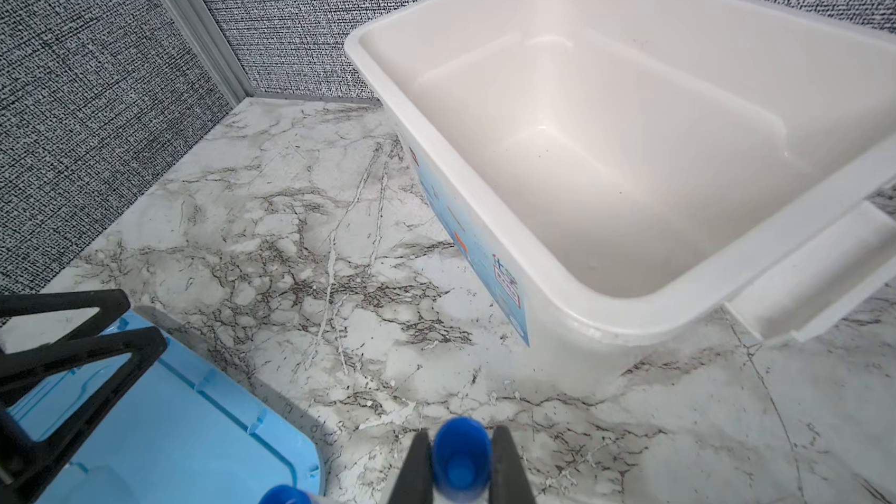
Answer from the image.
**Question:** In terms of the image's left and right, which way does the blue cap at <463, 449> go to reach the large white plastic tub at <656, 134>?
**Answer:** right

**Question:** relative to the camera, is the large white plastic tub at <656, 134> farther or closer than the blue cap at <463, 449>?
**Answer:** farther

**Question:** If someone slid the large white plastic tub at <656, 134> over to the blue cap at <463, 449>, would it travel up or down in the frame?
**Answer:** down

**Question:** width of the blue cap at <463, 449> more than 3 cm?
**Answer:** no

